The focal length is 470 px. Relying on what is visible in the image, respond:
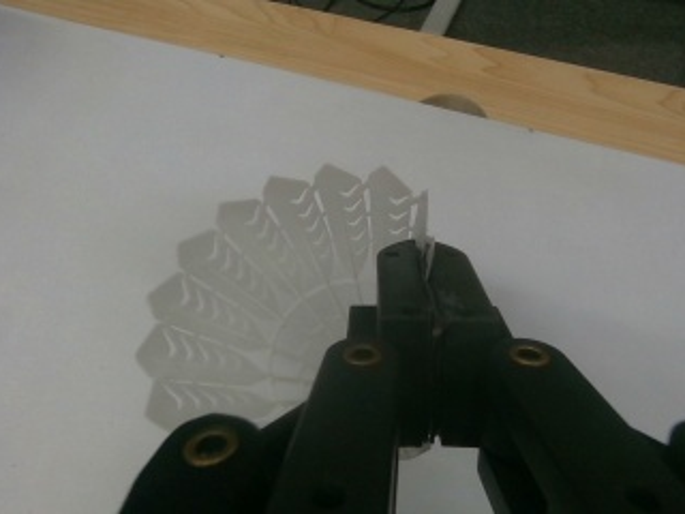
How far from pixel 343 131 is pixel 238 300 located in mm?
140

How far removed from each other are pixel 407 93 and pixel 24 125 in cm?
23.5

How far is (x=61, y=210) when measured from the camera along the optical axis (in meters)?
0.248

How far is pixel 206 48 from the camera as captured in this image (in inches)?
13.68

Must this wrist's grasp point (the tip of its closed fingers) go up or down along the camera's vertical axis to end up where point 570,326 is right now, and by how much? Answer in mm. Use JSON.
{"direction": "down", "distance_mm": 23}

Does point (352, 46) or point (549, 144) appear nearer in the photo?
point (549, 144)

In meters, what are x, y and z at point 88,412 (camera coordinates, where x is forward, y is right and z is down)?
(0.197, -0.104, 0.064)

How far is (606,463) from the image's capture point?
5.1 centimetres

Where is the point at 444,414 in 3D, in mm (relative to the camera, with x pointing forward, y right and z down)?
(79, 18, 27)

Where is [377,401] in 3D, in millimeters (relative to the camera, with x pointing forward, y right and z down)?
(63, 5, 20)

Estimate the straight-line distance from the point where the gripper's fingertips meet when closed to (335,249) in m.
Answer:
0.068

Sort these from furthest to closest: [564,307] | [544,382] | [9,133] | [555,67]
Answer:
[555,67], [9,133], [564,307], [544,382]

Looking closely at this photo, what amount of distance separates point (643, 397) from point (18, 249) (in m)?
0.298

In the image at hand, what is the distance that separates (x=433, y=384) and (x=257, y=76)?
0.871ft

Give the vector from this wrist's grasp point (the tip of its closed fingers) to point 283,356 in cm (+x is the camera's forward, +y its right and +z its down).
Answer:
(5.4, -3.6, 2.7)

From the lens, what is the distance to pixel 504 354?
0.237 ft

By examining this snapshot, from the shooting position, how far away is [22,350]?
0.691 feet

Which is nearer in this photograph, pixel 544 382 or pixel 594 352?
pixel 544 382

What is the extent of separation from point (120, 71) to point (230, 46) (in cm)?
8.3

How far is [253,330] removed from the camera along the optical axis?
0.547ft

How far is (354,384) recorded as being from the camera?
6.7cm

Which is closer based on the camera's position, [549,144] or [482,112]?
[549,144]

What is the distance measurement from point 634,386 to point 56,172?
1.006 feet

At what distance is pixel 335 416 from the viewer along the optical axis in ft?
0.200

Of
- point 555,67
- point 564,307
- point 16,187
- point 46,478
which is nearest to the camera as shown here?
point 46,478

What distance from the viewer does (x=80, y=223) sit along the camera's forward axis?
0.799 feet

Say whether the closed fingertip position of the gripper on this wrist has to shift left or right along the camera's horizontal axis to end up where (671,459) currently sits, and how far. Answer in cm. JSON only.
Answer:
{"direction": "right", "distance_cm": 2.6}
